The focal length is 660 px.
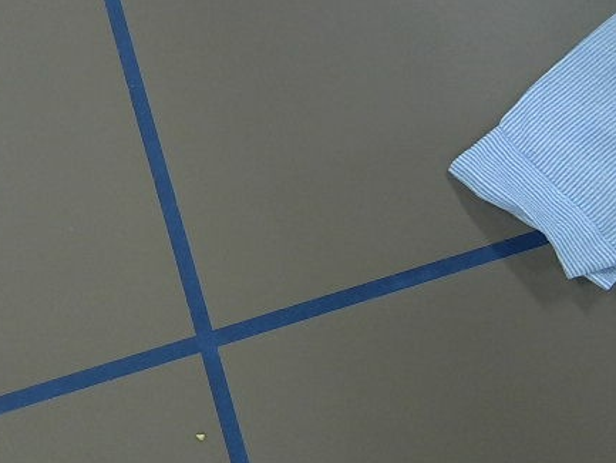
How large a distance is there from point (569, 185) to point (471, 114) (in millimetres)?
72

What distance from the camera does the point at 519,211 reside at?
1.292 feet

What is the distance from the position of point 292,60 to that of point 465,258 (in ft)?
0.530

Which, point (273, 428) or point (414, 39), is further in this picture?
point (414, 39)

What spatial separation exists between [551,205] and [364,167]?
11.1 cm

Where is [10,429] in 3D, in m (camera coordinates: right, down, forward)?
(-0.167, 0.111, 0.371)

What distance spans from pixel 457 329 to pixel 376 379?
0.056 metres

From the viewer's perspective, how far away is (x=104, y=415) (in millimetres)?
375

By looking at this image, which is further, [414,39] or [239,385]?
[414,39]

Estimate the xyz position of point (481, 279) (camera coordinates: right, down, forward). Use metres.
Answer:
(0.103, 0.029, 0.401)

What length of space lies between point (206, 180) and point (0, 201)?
12.3cm

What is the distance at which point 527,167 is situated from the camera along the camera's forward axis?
403 millimetres

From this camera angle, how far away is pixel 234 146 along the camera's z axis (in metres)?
0.401

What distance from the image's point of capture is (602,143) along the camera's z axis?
0.413 meters

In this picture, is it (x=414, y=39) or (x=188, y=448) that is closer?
(x=188, y=448)

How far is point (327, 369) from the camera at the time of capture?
1.271ft

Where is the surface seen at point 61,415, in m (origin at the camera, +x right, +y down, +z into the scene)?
(-0.139, 0.104, 0.374)

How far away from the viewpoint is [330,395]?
0.386 metres

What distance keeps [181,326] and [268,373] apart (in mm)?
57

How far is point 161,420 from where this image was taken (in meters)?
0.377

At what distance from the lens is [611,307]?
405mm
